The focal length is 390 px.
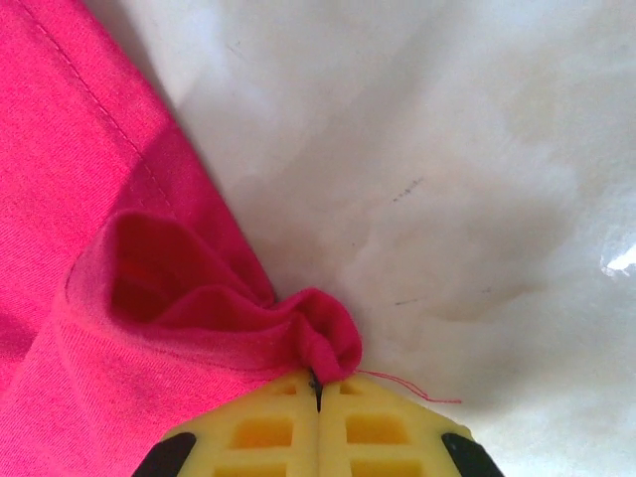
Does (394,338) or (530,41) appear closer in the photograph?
(530,41)

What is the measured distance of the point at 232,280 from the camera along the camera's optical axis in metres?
0.092

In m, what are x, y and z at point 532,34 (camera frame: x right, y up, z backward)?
(0.035, 0.034, -0.063)

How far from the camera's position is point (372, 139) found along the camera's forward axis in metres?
0.077

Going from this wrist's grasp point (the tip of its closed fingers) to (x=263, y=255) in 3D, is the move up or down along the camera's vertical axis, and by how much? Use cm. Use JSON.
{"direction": "up", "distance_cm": 3.2}

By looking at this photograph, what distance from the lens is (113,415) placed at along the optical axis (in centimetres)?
10.0

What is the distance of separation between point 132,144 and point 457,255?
0.078 metres

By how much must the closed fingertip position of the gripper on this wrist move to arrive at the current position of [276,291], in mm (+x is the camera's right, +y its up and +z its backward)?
(-11, 23, -2)

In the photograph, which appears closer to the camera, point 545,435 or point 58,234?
point 545,435

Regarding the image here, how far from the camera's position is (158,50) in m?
0.087

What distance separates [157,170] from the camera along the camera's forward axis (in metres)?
0.093

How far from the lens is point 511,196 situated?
7.2 cm

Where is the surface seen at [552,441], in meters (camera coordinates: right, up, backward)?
(0.050, -0.043, -0.083)

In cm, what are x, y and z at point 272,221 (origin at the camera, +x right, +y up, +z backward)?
(-1.0, 0.5, -9.0)

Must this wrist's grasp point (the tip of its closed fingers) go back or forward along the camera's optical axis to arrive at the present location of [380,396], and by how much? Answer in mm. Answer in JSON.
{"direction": "back", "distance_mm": 17}

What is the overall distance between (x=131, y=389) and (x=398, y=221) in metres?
0.076

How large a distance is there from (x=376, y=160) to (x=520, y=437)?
6.8cm

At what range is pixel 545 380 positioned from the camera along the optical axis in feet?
0.261

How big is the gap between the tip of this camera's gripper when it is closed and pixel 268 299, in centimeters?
2.5

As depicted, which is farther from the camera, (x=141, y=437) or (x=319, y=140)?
(x=141, y=437)

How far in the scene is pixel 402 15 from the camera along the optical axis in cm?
6.9

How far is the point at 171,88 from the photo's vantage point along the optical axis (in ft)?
0.291

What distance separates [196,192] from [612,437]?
0.103 metres

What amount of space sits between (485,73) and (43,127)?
102 mm

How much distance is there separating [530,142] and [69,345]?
0.108 meters
